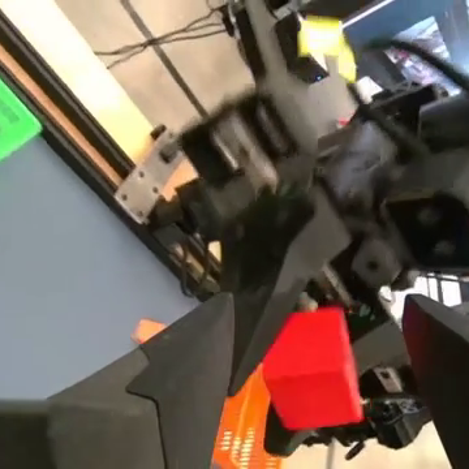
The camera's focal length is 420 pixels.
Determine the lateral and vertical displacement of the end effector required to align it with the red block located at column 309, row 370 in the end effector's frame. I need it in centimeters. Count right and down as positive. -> (0.0, 3.7)
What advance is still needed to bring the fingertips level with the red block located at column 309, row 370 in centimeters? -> 2.4
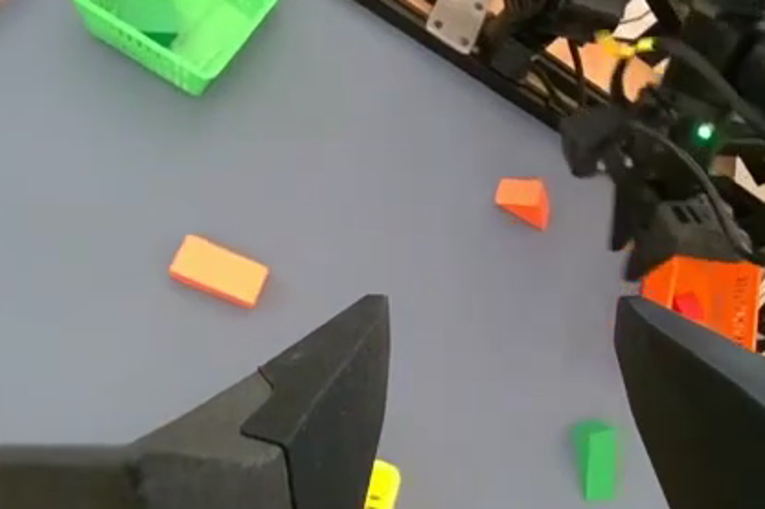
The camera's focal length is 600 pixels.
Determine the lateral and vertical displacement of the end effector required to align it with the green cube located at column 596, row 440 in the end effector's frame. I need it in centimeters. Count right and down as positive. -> (11.6, 29.6)
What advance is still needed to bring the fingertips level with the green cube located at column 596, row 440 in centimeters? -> 31.6
